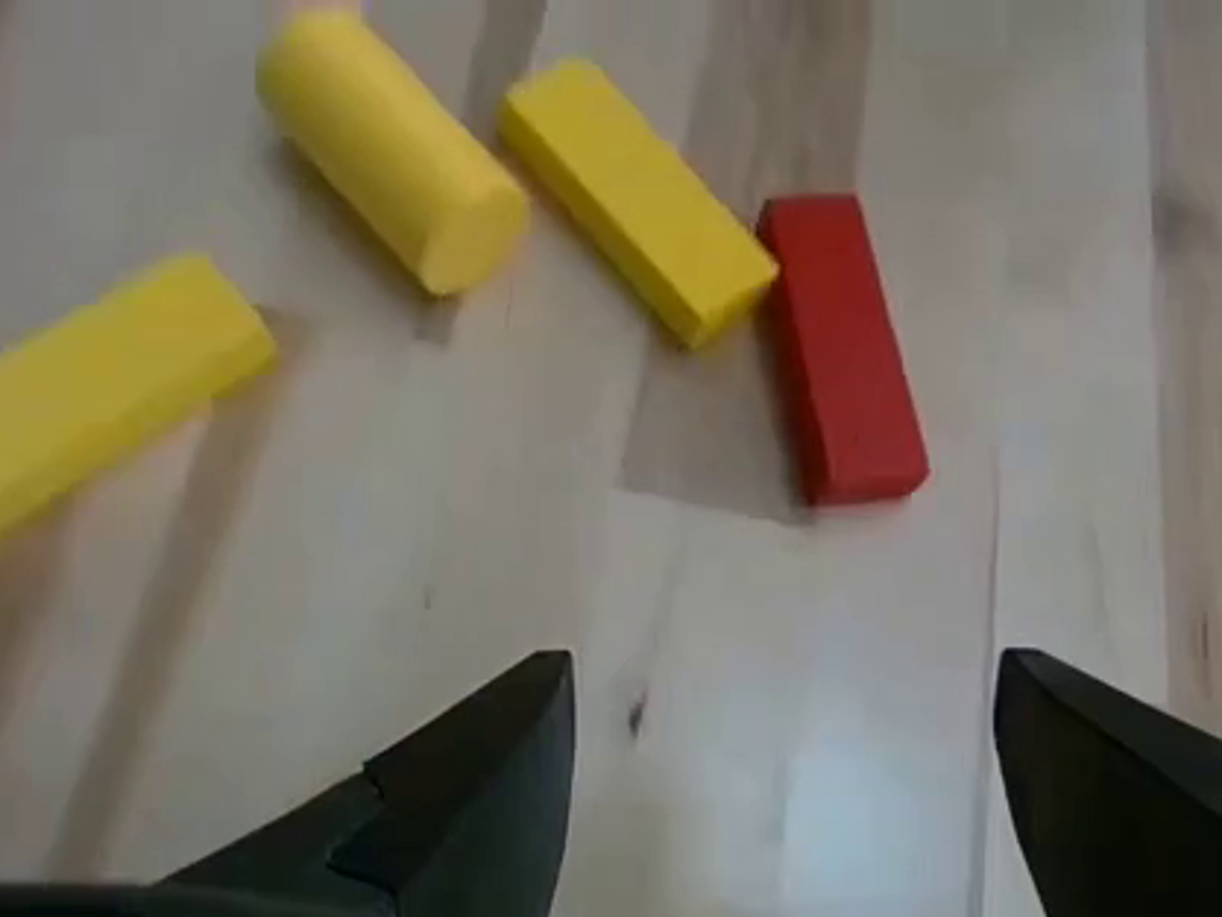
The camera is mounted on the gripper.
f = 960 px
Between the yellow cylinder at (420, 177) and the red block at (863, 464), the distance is 11.1 centimetres.
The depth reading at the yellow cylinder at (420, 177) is 19.7 centimetres.
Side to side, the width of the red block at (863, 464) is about 2.7 centimetres.
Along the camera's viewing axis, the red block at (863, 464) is 20.8 centimetres out.
